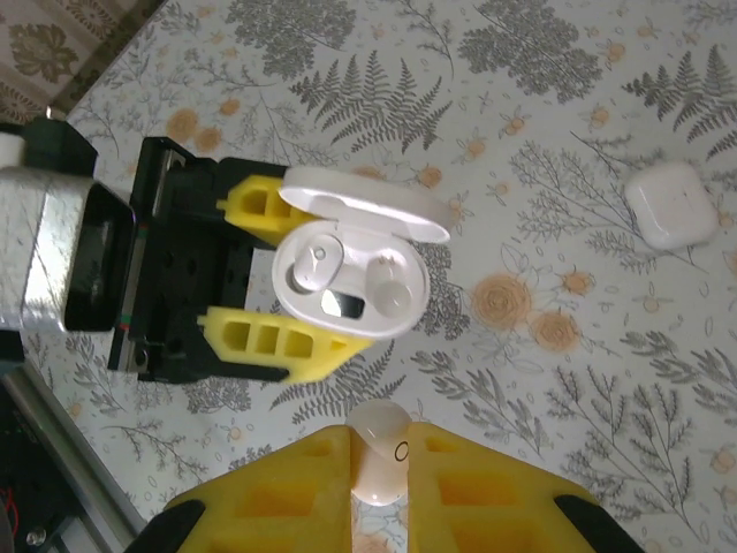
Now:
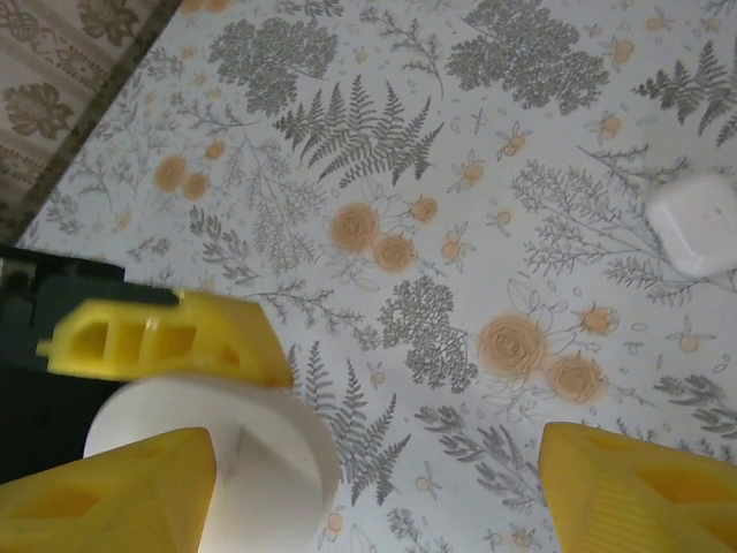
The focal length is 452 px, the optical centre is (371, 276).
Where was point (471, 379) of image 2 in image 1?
[463, 328]
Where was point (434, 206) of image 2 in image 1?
[439, 175]
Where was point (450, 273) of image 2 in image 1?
[450, 235]
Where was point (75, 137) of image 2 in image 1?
[77, 84]
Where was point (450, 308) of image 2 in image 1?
[448, 265]
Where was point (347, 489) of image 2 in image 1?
[343, 420]
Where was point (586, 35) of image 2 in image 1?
[585, 34]
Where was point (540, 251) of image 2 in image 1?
[532, 221]
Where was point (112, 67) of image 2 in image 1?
[120, 17]
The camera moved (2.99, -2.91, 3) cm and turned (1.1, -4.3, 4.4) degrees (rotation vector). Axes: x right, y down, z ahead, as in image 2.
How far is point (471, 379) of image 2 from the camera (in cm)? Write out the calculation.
Same point in image 1: (463, 328)
Lens distortion: small
Without the rotation = (463, 328) rotated by (-1.1, 4.3, -4.4) degrees = (503, 329)
Parallax in y = 329 − 379 = -50 px
Pixels from centre = 329 − 276 = 53 px
Depth = (focal length × move down − pixels from centre × move ahead) / parallax = (452 × (-2.91) − 53 × 3) / (-50) = (-1315.32 − 159) / (-50) = -1474.32 / (-50) = 29.5 cm
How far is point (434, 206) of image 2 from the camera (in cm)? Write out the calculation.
Same point in image 1: (439, 175)
Lens distortion: small
Without the rotation = (439, 175) rotated by (-1.1, 4.3, -4.4) degrees = (466, 176)
Parallax in x = 466 − 434 = 32 px
Pixels from centre = 466 − 371 = 95 px
Depth = (focal length × move right − pixels from centre × move ahead) / parallax = (452 × 2.99 − 95 × 3) / 32 = (1351.48 − 285) / 32 = 1066.48 / 32 = 33.3 cm
